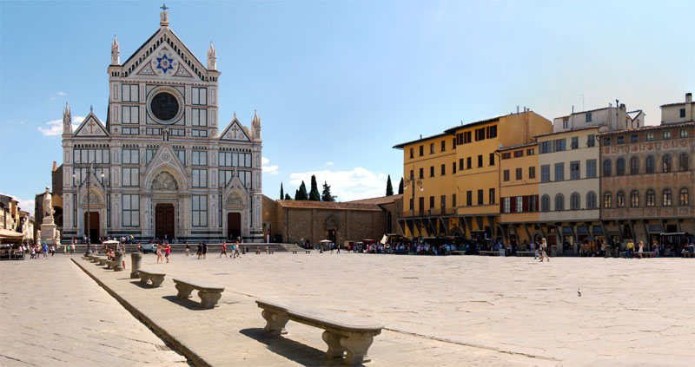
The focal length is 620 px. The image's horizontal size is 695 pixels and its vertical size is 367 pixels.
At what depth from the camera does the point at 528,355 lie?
7262mm

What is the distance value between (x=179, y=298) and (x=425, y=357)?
732cm

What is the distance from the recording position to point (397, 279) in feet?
63.7

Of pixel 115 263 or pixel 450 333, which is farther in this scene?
pixel 115 263

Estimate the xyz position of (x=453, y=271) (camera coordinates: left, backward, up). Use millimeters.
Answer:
(-4141, -24219, -3414)

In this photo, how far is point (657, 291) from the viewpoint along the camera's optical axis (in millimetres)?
14414

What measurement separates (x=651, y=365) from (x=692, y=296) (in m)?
7.95

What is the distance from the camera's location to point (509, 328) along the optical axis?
926cm

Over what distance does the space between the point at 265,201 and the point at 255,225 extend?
4127mm

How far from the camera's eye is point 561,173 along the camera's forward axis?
46.4m

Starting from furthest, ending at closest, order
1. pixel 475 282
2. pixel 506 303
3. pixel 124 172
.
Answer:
pixel 124 172 → pixel 475 282 → pixel 506 303

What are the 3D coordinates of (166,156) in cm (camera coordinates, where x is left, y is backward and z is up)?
(1749, -6009, 260)

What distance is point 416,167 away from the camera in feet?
200

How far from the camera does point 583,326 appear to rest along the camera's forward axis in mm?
9383

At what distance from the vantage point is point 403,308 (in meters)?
11.8

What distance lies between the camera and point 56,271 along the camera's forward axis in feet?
81.9

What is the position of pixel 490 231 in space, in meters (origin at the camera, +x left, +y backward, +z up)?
(-11.95, -52.06, -4.00)

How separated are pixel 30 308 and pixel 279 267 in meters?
16.7

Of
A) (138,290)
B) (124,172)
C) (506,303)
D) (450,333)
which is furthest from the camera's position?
(124,172)

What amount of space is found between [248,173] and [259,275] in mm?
41232

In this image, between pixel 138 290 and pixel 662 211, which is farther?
pixel 662 211

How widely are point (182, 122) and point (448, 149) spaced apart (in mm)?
26053

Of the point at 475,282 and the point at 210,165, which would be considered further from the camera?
the point at 210,165
